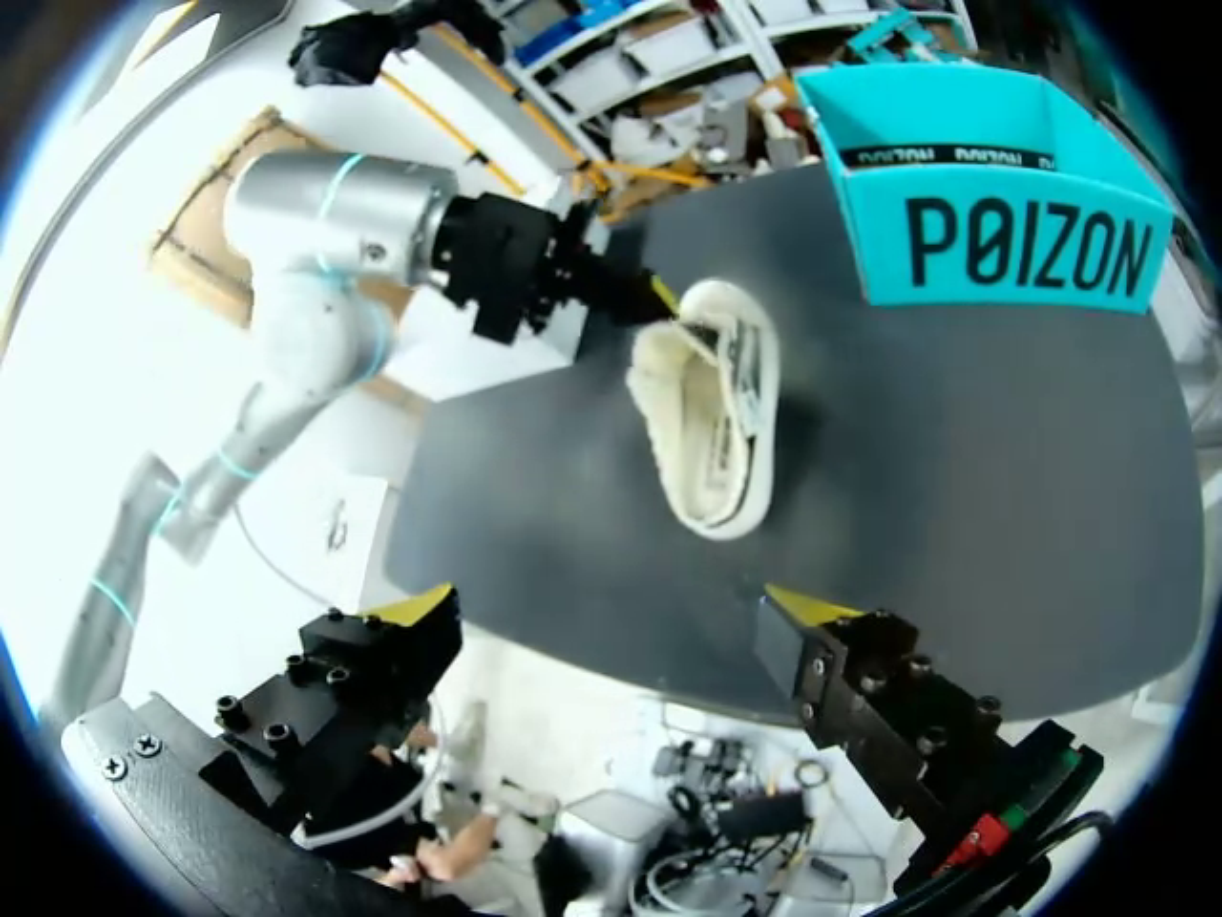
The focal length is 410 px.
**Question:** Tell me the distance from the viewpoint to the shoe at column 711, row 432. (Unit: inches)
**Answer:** Roughly 13.5 inches.

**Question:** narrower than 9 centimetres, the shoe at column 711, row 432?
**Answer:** No

